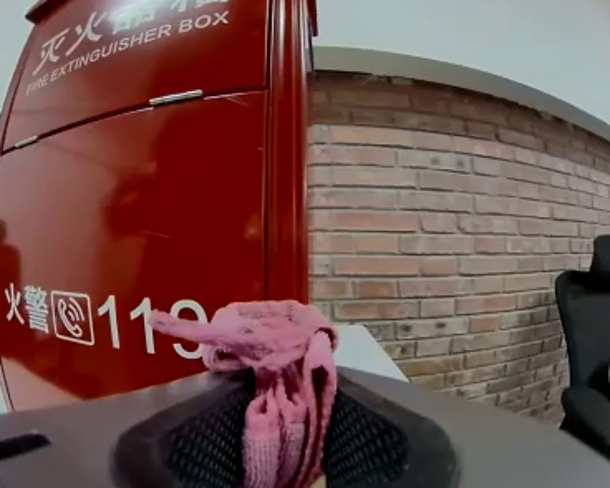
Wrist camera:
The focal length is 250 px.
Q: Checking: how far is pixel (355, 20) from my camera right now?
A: 20.1in
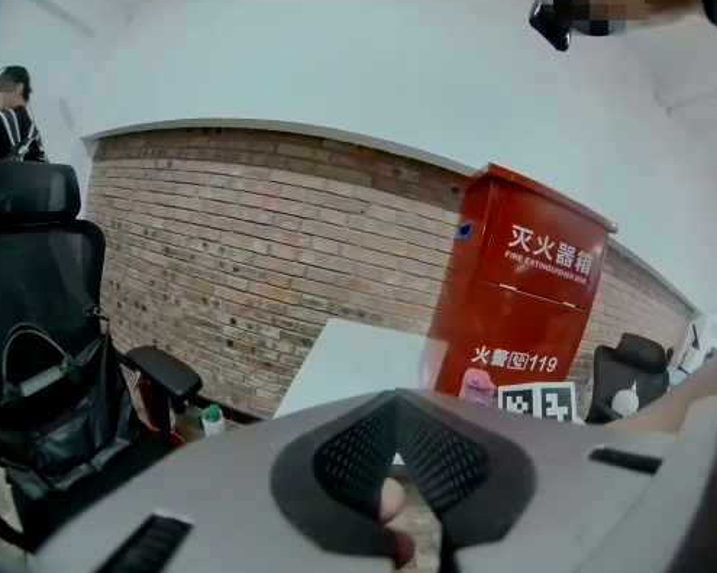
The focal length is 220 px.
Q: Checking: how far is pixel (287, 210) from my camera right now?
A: 33.5in
